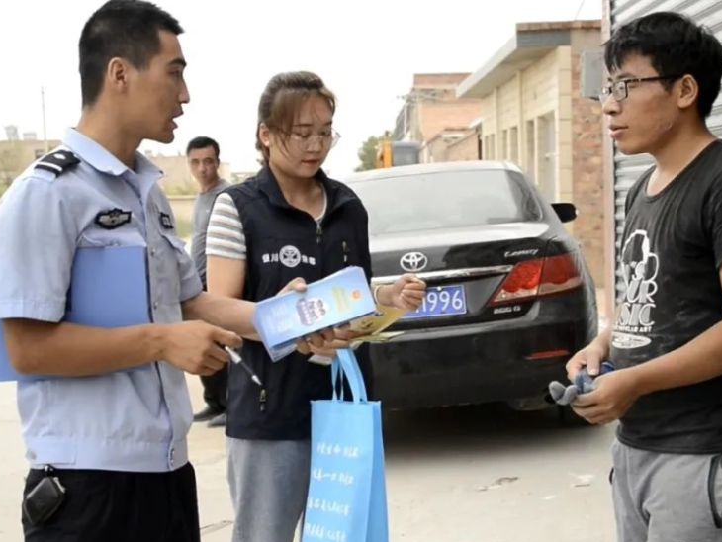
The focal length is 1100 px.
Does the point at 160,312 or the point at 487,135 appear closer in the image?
the point at 160,312

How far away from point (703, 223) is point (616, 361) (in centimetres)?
43

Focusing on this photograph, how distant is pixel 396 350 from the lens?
610cm

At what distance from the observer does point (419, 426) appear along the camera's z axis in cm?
744

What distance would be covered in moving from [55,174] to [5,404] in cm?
778

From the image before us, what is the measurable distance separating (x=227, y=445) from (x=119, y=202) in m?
1.11

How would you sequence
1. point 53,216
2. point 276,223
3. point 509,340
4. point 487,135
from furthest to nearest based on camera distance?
point 487,135, point 509,340, point 276,223, point 53,216

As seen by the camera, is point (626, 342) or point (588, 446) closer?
point (626, 342)

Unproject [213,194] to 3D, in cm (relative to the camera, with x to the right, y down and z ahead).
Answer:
(-102, -53, 759)

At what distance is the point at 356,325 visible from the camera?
2.77 m

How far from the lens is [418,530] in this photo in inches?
203

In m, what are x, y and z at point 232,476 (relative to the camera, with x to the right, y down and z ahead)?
(-0.37, 0.59, 3.20)

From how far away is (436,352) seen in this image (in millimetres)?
6072

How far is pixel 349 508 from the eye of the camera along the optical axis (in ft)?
9.42

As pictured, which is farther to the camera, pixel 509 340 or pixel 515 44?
pixel 515 44

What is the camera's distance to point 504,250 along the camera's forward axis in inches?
238

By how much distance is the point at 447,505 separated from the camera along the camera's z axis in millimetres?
5534

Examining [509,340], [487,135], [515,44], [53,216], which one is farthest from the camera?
[487,135]

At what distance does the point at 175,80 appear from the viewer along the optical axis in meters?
2.48

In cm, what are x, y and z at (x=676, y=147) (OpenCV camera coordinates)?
(72, -28, 252)

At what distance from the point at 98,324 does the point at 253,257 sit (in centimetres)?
91

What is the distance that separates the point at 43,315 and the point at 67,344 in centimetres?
8

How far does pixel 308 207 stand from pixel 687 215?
48.0 inches
